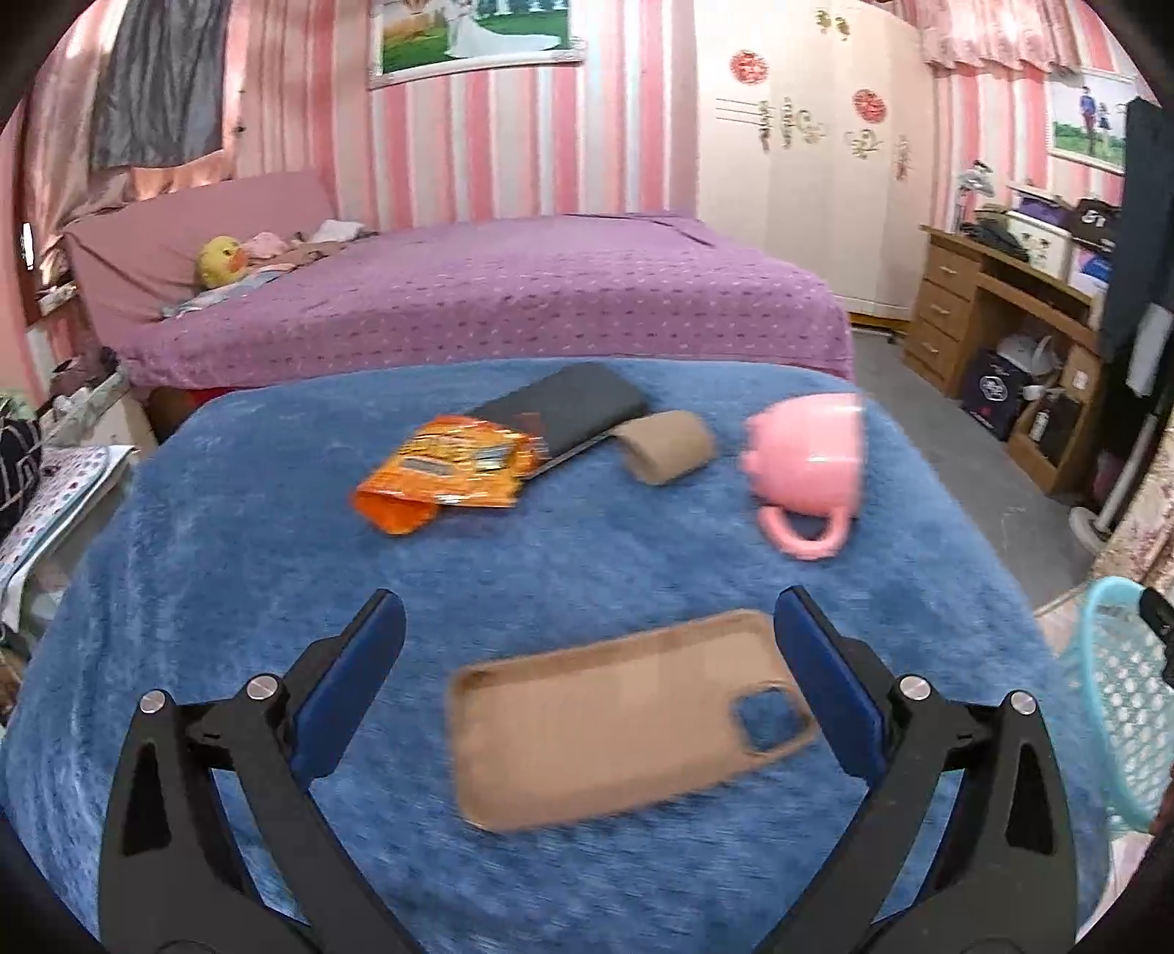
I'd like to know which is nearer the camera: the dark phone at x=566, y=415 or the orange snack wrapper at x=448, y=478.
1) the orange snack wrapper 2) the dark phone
1) the orange snack wrapper
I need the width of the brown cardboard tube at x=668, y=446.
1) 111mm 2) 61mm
2) 61mm
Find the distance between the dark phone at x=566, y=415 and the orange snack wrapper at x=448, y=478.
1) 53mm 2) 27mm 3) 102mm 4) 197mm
3) 102mm
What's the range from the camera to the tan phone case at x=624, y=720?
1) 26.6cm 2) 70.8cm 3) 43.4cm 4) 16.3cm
4) 16.3cm
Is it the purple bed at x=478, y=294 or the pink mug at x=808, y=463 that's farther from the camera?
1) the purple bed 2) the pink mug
1) the purple bed
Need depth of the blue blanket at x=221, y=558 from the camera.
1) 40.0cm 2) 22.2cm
2) 22.2cm
